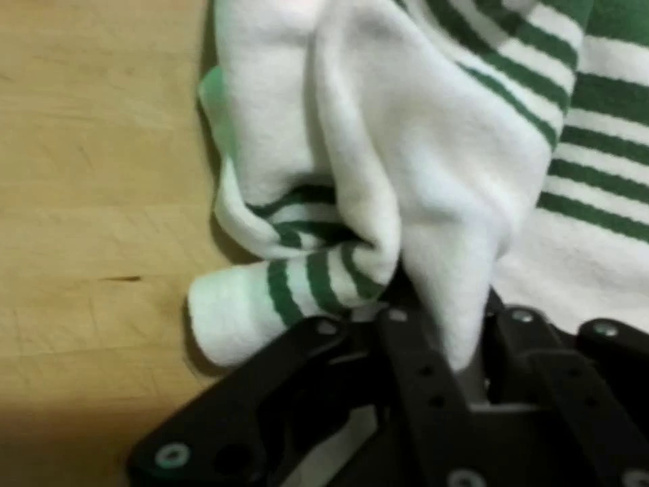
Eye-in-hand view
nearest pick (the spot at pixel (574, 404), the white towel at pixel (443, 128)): the spot at pixel (574, 404)
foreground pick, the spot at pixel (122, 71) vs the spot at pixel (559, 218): the spot at pixel (122, 71)
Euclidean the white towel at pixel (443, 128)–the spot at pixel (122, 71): 9.9 cm
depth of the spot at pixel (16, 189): 15.3 cm
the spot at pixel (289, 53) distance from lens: 14.8 cm
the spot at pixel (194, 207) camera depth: 16.6 cm
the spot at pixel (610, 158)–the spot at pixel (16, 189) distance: 20.4 cm
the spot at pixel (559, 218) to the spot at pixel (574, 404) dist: 11.2 cm
